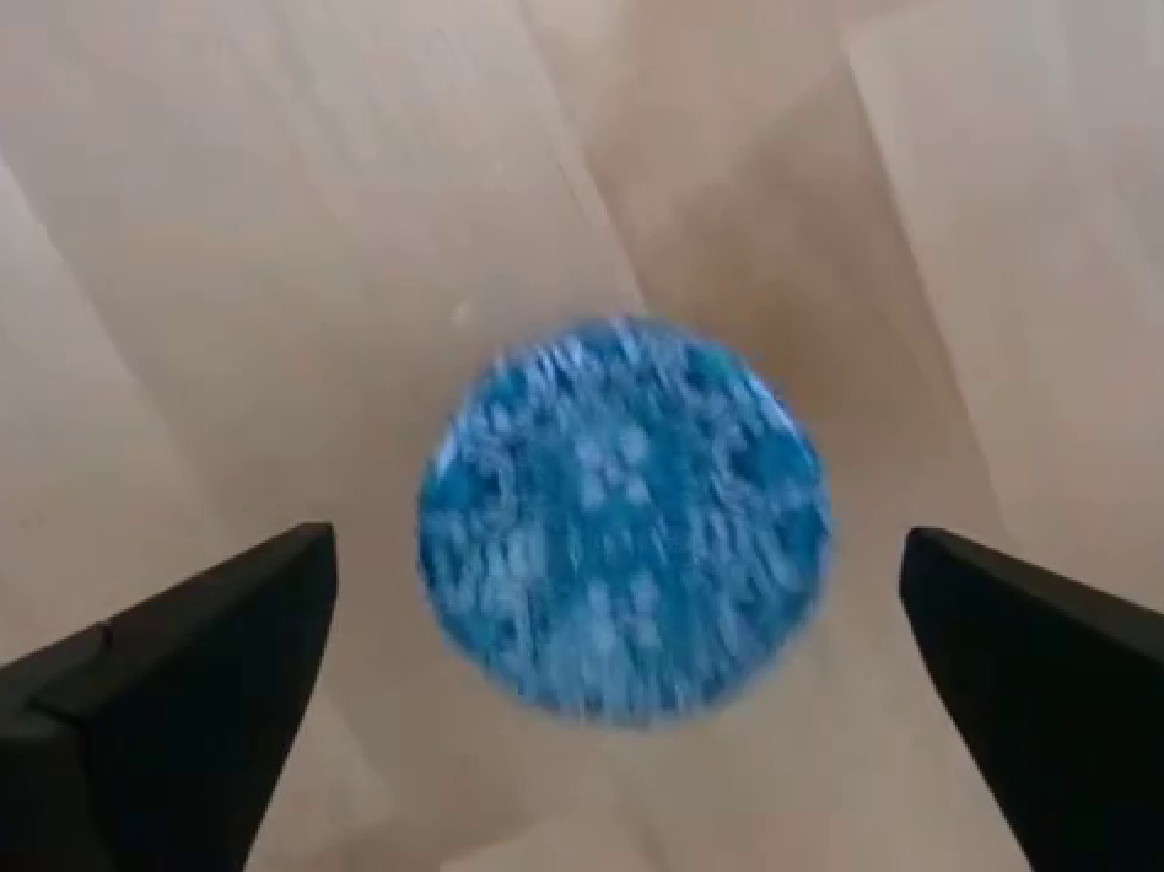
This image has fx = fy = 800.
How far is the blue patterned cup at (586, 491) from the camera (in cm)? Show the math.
Real size ≈ 6.1 cm
Edge pixels: (476, 380), (762, 667)
Apparent size = √((762 - 476)² + (667 - 380)²) = 405 px
Distance from the camera = focal length × real size / apparent size = 800 × 6.1 / 405 = 12.0 cm
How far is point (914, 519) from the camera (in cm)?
15.8
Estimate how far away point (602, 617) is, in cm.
11.8
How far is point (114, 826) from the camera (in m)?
0.062
